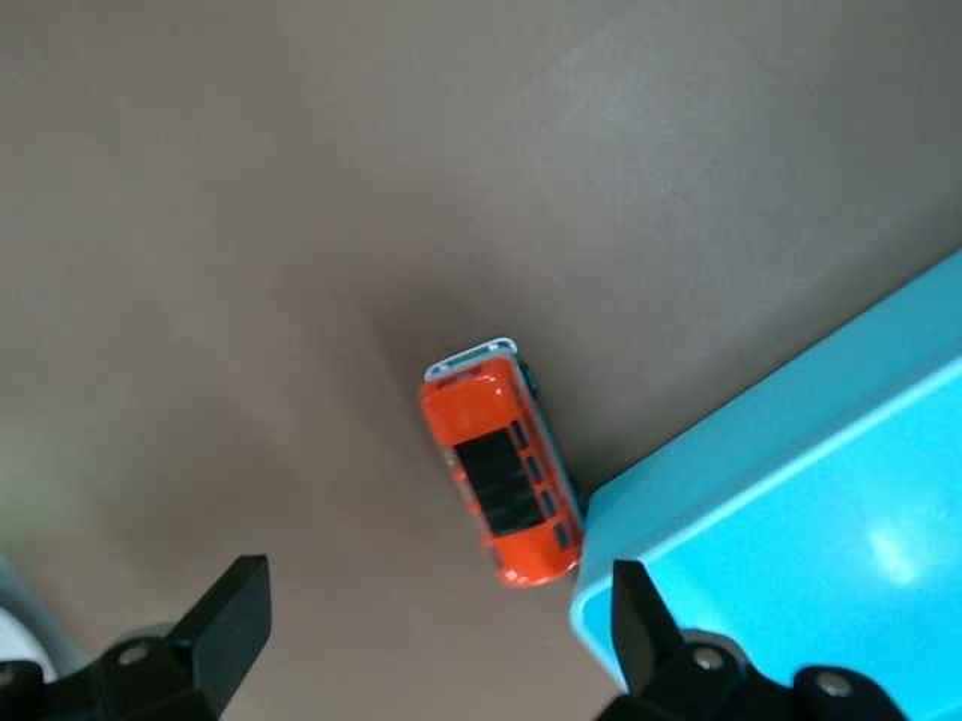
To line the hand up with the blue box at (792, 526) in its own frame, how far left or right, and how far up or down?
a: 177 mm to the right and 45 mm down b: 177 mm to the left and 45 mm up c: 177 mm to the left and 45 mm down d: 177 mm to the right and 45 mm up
a

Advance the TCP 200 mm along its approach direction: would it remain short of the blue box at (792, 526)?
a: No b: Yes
a

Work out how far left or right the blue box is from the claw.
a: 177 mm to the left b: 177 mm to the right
b

